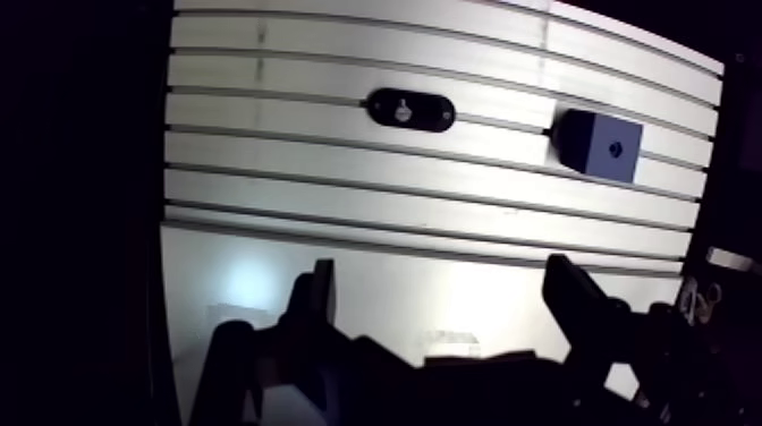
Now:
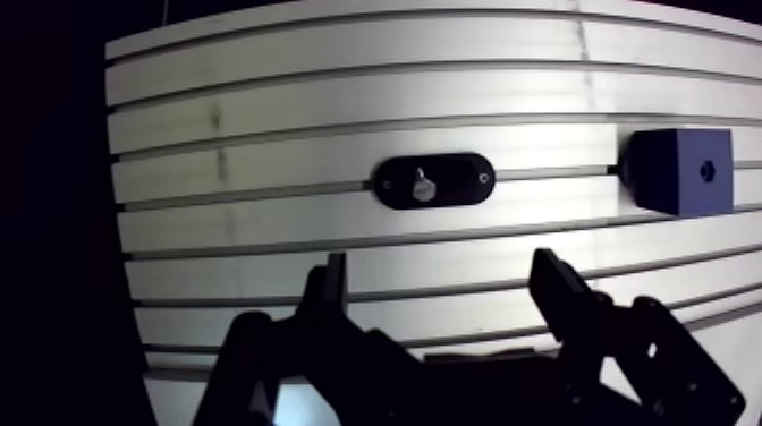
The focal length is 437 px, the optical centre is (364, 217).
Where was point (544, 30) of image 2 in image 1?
[517, 20]
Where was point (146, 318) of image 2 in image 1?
[173, 178]
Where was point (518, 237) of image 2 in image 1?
[465, 163]
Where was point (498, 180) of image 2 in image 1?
[457, 119]
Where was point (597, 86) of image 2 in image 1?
[547, 69]
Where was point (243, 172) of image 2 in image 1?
[274, 78]
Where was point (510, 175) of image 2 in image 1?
[468, 118]
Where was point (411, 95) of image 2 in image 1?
[406, 47]
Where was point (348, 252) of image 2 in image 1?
[340, 148]
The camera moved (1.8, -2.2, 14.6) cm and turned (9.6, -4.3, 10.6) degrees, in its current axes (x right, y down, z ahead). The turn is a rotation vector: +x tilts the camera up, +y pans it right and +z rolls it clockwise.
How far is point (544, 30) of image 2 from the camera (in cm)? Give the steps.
Same point in image 1: (517, 20)
Lens distortion: too large to triangulate
Estimated depth ≈ 34.9 cm
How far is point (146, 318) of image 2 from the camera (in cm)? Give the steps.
Same point in image 1: (173, 178)
Lens distortion: too large to triangulate
Estimated depth ≈ 40.0 cm
